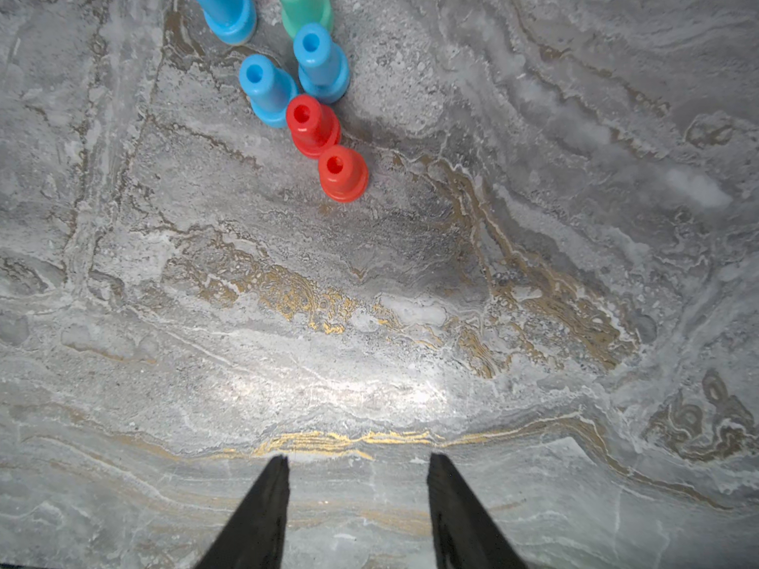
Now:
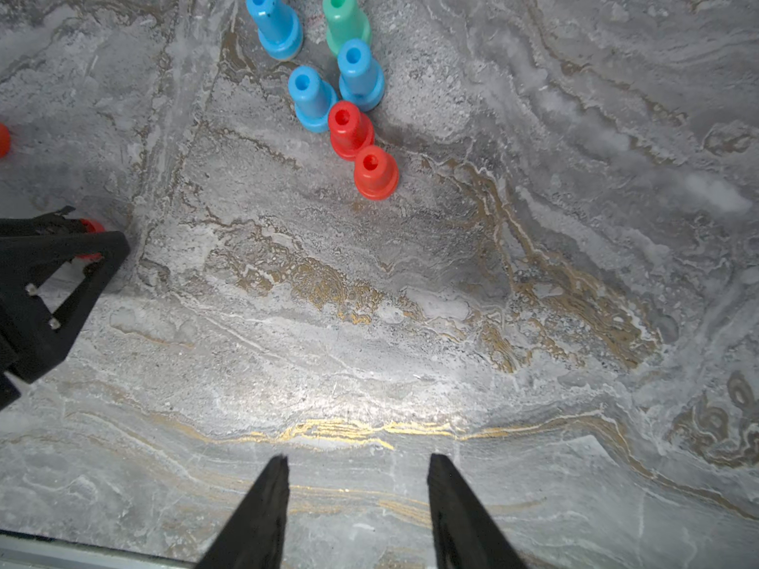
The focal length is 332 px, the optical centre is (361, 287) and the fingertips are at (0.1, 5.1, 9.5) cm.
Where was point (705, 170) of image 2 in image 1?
[686, 164]
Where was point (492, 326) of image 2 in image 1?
[470, 331]
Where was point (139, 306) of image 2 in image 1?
[92, 322]
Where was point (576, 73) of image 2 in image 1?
[555, 59]
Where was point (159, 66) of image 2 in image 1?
[94, 51]
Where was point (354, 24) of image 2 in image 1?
[312, 4]
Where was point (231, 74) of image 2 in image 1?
[177, 61]
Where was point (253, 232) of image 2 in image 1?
[212, 238]
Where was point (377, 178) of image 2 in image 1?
[344, 180]
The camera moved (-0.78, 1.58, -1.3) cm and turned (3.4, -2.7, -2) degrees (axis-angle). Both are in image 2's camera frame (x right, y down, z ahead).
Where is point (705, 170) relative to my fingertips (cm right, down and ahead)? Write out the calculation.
Match in image 1: (686, 164)
Lens distortion: small
Without the rotation = (686, 164) rotated by (-3.4, 2.7, 2) degrees = (715, 192)
Disparity in y = 192 - 170 = 22 px
Pixels from centre = 192 - 287 = -95 px
Depth = (focal length * move down - pixels from centre * move ahead) / disparity = (332 * 1.58 - (-95) * (-1.3)) / 22 = (524.56 - 123.5) / 22 = 401.06 / 22 = 18.2 cm
Right of the camera ≈ 18.9 cm
Down from the camera ≈ -5.9 cm
Offset = (right, down, depth) - fingertips = (18.9, -5.9, 18.2) - (0.1, 5.1, 9.5) = (18.8, -11.0, 8.7) cm
Would closing now pinch that exact spot? no
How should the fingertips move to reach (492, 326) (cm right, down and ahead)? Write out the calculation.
Match in image 1: (470, 331)
Lens distortion: small
Without the rotation = (470, 331) rotated by (-3.4, 2.7, 2) degrees = (487, 356)
Disparity in y = 356 - 326 = 30 px
Pixels from centre = 356 - 287 = 69 px
Depth = (focal length * move down - pixels from centre * move ahead) / disparity = (332 * 1.58 - 69 * (-1.3)) / 30 = (524.56 - (-89.7)) / 30 = 614.26 / 30 = 20.5 cm
Right of the camera = (x - centre x) * depth / focal length = (492 - 361) * 20.5 / 332 = 8.1 cm
Down from the camera = (y - centre y) * depth / focal length = (326 - 287) * 20.5 / 332 = 2.4 cm
Offset = (right, down, depth) - fingertips = (8.1, 2.4, 20.5) - (0.1, 5.1, 9.5) = (8.0, -2.7, 11.0) cm
Would closing now pinch that exact spot? no
